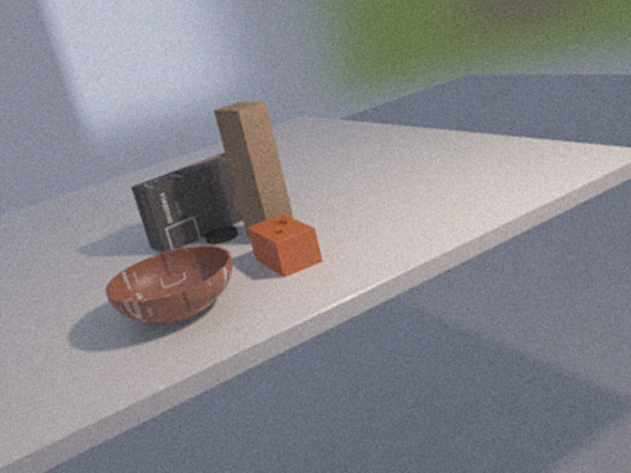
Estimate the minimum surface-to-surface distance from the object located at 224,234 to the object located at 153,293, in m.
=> 0.161 metres
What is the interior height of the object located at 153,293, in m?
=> 0.057 metres
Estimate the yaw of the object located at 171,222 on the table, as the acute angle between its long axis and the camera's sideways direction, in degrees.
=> 38°
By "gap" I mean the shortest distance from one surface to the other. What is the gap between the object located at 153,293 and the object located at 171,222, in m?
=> 0.165 metres
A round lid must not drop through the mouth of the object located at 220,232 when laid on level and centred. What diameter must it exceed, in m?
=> 0.055 metres
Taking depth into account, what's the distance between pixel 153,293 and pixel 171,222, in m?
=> 0.222 metres
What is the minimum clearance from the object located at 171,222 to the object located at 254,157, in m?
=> 0.085 metres
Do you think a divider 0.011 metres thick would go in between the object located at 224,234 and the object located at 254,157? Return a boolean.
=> true
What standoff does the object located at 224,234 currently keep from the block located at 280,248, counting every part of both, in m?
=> 0.125 metres
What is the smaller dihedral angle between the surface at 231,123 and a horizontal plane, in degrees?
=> 90°
